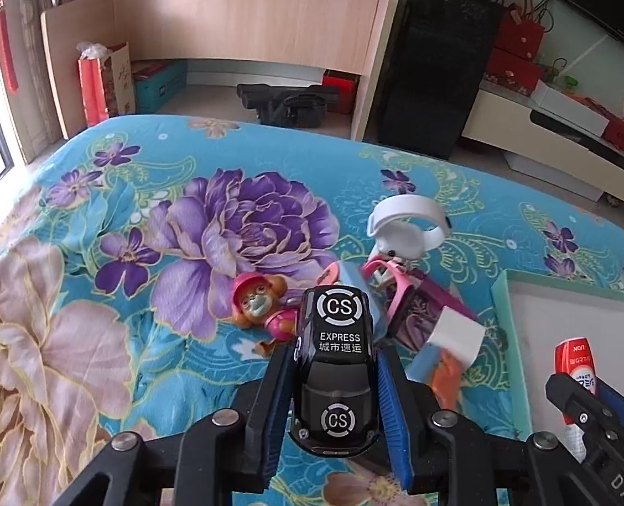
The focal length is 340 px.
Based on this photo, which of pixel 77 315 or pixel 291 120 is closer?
pixel 77 315

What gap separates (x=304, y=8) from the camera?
1.099 meters

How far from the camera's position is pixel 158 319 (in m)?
0.251

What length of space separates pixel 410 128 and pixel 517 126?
47.5 cm

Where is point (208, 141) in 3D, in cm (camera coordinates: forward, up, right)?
(42.3, 15.0, -13.9)

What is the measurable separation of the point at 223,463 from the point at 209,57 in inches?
63.31

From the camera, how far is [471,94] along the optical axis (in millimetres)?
1110

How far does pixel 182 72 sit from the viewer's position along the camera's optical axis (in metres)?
1.468

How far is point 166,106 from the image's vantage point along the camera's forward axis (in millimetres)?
1391

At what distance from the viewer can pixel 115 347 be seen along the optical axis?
22.6 cm

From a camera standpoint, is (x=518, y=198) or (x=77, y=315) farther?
(x=518, y=198)

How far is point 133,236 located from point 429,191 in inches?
13.29

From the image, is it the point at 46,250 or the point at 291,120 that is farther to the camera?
the point at 291,120

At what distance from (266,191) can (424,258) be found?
184mm

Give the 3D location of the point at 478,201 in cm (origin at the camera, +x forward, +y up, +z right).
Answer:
(40.0, 6.9, 21.5)

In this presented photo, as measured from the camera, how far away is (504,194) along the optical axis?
0.422m

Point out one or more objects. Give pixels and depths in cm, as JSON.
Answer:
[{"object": "tabletop", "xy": [48, 317], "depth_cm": 22.7}]

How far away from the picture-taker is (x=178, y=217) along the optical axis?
323 mm
